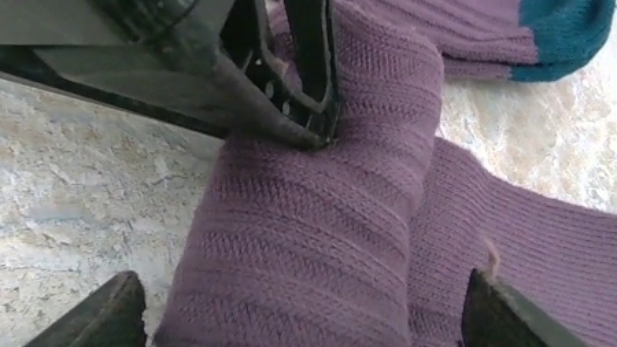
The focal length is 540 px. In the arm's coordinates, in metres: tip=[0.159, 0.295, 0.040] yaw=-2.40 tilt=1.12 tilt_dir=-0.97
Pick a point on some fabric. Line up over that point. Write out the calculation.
Fabric: at (313, 313)
Spot straight below the gripper: (304, 301)
Offset right in the picture ~ 0.000 m
Offset up in the picture ~ -0.003 m
Picture right, in the arm's axes = (cos(yaw), sin(yaw)) = (cos(-2.40), sin(-2.40)) = (-0.737, -0.675)
Picture up, in the arm's axes = (-sin(yaw), cos(yaw)) = (0.675, -0.737)
Move = offset right * picture right + offset up * picture up = 0.000 * (-0.737, -0.675) + (-0.003) * (0.675, -0.737) = (-0.002, 0.002) m
Goal = tip + move = (0.159, 0.295) + (-0.002, 0.002) = (0.157, 0.297) m
Length of the move = sqrt((-0.002)**2 + 0.002**2) = 0.003 m
Lined up before moving (within 0.02 m)? 0.003 < 0.02, so yes
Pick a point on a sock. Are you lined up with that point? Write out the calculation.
Sock: at (521, 14)
Spot straight below the gripper: (304, 301)
Offset right in the picture ~ 0.090 m
Offset up in the picture ~ 0.117 m
Picture right, in the arm's axes = (cos(yaw), sin(yaw)) = (cos(-2.40), sin(-2.40)) = (-0.737, -0.675)
Picture up, in the arm's axes = (-sin(yaw), cos(yaw)) = (0.675, -0.737)
Move = offset right * picture right + offset up * picture up = 0.090 * (-0.737, -0.675) + 0.117 * (0.675, -0.737) = (0.013, -0.147) m
Goal = tip + move = (0.159, 0.295) + (0.013, -0.147) = (0.172, 0.148) m
Length of the move = sqrt(0.013**2 + (-0.147)**2) = 0.148 m
Lined up (within 0.02 m)? 0.148 >= 0.02, so no
